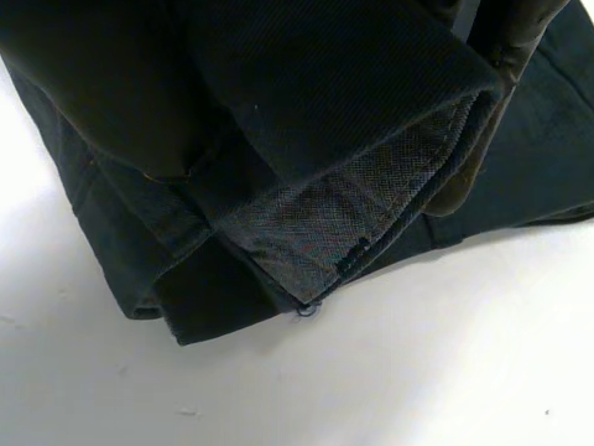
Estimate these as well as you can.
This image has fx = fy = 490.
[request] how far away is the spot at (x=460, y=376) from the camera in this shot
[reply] 21.4 cm.
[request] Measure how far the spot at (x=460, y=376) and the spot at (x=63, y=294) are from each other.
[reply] 16.3 cm.
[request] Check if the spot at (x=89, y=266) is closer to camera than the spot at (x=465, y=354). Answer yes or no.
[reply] Yes.
